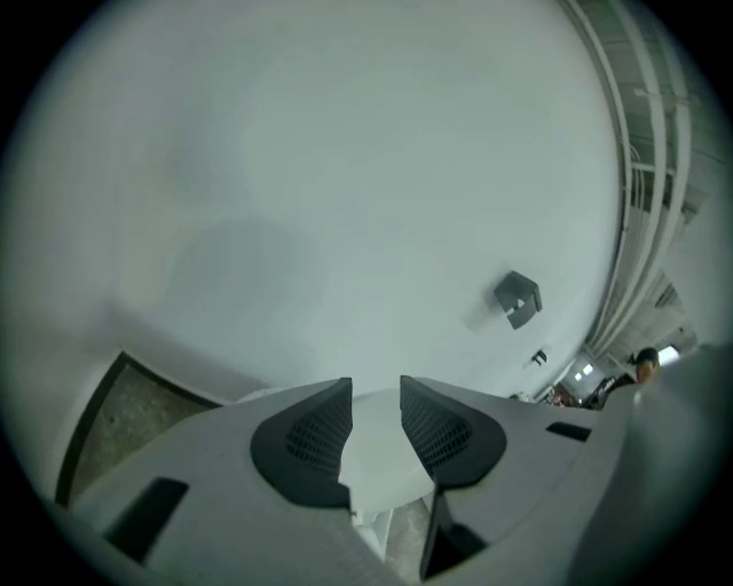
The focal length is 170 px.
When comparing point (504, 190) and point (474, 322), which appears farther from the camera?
point (474, 322)

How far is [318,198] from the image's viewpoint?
0.893ft

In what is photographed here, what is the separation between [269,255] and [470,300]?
20.99 inches

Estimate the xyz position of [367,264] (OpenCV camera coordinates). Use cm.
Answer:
(-1.2, -5.7, 35.5)

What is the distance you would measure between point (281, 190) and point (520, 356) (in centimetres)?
141.4

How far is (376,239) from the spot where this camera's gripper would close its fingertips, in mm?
273

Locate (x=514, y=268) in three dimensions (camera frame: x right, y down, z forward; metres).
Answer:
(0.464, -0.079, 0.475)

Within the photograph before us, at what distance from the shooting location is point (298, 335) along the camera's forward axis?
0.400m

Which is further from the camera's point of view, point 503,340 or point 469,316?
point 503,340

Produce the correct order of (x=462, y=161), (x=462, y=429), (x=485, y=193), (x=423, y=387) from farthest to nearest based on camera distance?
1. (x=485, y=193)
2. (x=462, y=161)
3. (x=423, y=387)
4. (x=462, y=429)

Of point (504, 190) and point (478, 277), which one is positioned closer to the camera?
point (504, 190)

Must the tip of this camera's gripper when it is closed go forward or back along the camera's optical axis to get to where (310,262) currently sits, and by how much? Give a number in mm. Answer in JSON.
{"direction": "forward", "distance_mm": 215}

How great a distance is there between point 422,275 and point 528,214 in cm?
38.9

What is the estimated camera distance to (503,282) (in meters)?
0.486

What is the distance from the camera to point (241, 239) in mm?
269

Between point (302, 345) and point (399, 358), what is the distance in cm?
29.7

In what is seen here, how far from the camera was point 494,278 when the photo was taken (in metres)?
0.471

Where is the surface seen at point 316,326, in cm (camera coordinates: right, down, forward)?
(-13.5, 8.2, 40.1)

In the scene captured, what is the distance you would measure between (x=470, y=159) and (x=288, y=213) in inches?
14.94

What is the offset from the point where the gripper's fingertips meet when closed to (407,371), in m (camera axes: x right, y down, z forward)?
(0.114, 0.229, 0.473)

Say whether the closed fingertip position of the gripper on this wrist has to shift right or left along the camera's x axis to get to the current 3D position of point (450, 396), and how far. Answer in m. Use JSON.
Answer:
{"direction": "right", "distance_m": 0.032}

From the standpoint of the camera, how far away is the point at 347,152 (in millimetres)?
244

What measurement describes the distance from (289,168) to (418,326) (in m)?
0.475

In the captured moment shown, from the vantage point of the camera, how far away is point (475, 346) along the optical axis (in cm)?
63.1

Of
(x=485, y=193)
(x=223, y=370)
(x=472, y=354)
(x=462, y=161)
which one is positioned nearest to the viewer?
(x=462, y=161)

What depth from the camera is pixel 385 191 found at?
291 millimetres

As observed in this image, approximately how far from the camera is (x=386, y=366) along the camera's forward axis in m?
0.538
